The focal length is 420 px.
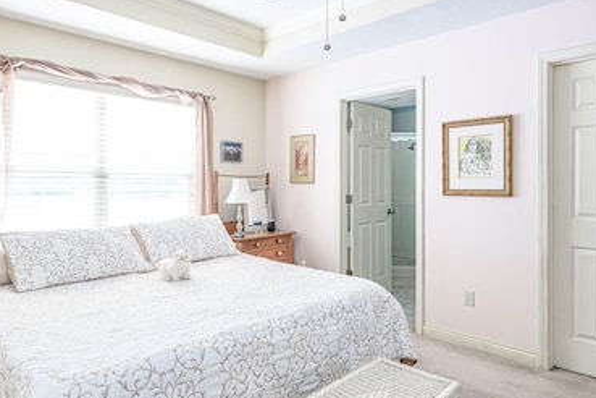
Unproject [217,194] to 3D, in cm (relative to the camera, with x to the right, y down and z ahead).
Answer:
(-84, -5, 416)

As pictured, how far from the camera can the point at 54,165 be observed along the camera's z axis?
310cm

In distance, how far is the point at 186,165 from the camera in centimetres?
397

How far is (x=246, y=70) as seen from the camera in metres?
4.30

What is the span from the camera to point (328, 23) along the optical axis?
338 cm

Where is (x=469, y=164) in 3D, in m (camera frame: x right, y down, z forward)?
(1.29, -0.28, 3.30)

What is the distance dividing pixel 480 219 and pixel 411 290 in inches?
81.6

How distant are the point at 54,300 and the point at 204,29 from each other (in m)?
2.38

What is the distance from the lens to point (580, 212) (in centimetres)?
293

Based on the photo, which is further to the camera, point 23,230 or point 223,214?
point 223,214

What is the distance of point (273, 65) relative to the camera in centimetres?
414

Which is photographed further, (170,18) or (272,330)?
(170,18)

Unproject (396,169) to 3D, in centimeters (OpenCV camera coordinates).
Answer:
(145, -47, 639)

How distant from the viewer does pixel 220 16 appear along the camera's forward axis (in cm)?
347

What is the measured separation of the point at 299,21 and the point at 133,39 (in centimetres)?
142

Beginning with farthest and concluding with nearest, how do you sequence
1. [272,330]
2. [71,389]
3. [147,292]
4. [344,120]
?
[344,120] → [147,292] → [272,330] → [71,389]

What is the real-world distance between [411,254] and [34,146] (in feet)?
16.7

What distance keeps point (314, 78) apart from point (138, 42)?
5.81 feet

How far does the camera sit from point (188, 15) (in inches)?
128

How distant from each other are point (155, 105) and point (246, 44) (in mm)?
1011

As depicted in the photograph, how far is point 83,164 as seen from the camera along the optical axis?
326cm

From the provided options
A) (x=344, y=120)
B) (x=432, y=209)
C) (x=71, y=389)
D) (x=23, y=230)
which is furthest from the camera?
(x=344, y=120)

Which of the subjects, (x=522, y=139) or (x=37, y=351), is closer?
(x=37, y=351)
